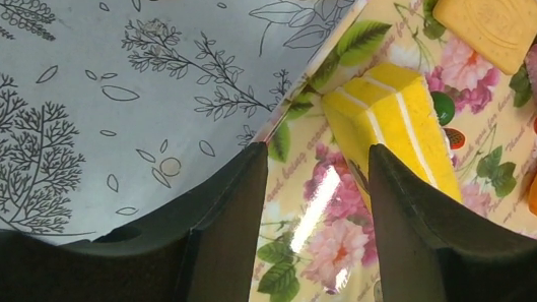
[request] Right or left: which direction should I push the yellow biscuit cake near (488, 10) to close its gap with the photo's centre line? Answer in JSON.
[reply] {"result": "left"}
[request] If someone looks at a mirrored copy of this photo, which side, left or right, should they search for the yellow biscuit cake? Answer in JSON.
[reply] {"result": "left"}
